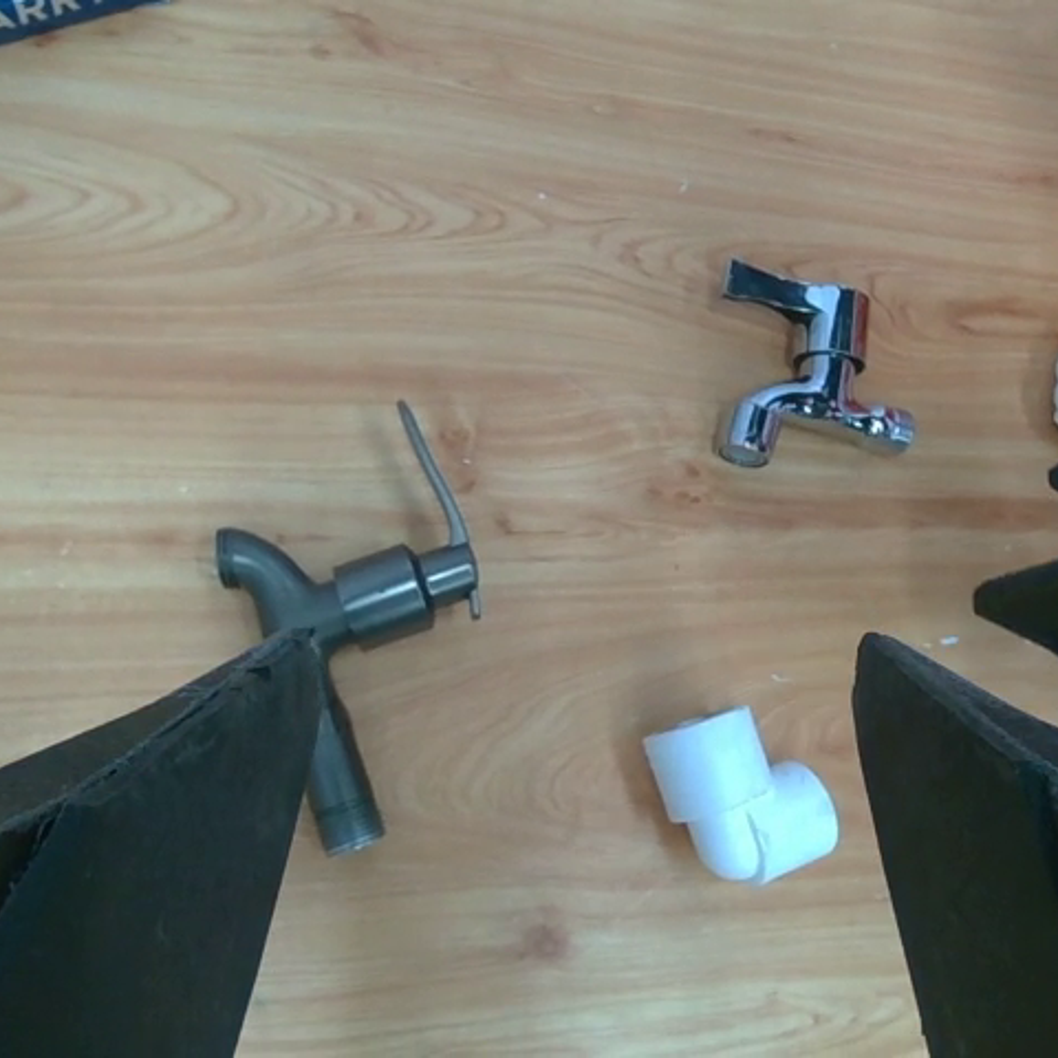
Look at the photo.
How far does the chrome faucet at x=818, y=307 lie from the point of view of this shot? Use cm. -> About 37.7 cm
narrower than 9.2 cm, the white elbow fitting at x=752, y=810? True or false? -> True
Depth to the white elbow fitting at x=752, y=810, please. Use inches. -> About 12.0 in
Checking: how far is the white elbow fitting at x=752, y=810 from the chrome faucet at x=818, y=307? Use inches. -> About 7.8 in
